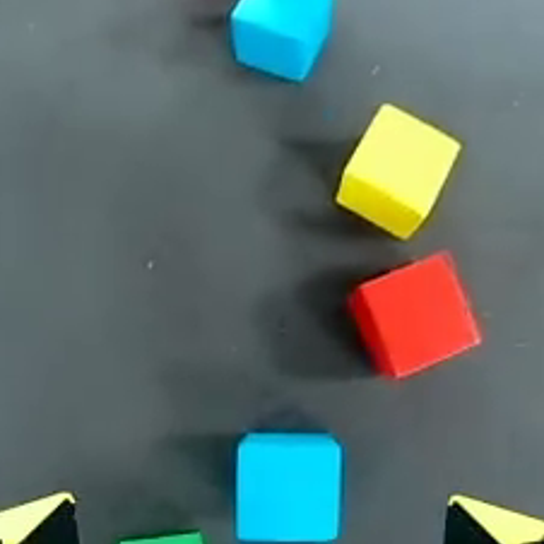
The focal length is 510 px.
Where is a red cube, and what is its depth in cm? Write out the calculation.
Pixel: (415, 318)
Edge pixels: (394, 269), (434, 362)
Apparent size = sqrt((434 - 394)^2 + (362 - 269)^2) = 101 px
Real size ≈ 3.0 cm
Depth = focal length * real size / apparent size = 510 * 3.0 / 101 = 15.1 cm
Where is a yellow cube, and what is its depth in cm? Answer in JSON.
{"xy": [398, 164], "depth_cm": 15.2}
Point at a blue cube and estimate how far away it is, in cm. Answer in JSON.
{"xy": [280, 20], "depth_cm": 16.1}
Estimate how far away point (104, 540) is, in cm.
17.1
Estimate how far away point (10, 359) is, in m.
0.181
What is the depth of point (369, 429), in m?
0.173
